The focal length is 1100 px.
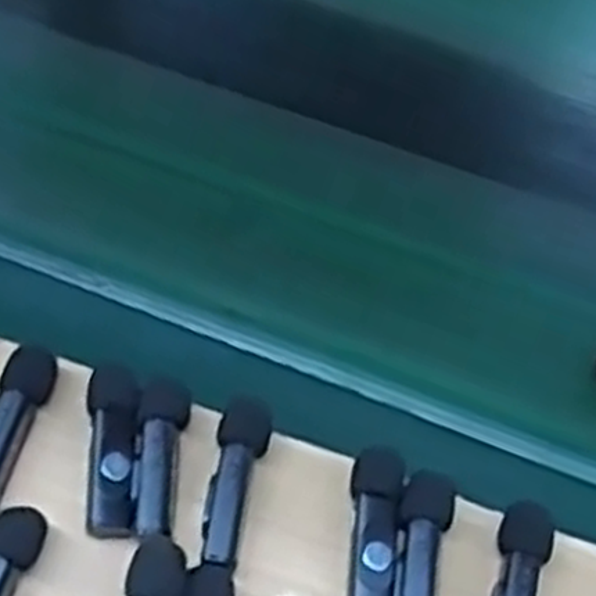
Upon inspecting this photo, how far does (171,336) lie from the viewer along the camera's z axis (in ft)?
1.630

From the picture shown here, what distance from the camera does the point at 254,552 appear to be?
38.5 cm

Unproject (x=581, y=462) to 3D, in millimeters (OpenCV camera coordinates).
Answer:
(128, 74, 491)

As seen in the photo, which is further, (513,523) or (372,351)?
(372,351)

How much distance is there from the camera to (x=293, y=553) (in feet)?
1.263

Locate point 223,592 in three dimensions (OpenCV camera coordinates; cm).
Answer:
(-2.5, 10.1, 37.1)

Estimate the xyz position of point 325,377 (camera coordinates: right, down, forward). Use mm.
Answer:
(12, 37, 500)

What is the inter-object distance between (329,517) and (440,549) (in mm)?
41

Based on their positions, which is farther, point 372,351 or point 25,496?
point 372,351

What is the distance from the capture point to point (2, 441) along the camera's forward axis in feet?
1.312

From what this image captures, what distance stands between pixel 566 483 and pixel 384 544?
14.2cm

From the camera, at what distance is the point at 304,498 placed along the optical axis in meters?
0.398

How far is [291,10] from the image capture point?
1010 mm

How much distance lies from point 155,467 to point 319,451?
0.200 ft

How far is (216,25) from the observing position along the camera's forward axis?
98.9cm

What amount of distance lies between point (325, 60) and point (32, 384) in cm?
69.7

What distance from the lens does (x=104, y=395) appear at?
0.412m

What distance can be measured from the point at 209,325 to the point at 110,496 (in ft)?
0.452

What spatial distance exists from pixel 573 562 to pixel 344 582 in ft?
0.268

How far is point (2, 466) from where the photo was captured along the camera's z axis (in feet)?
1.306
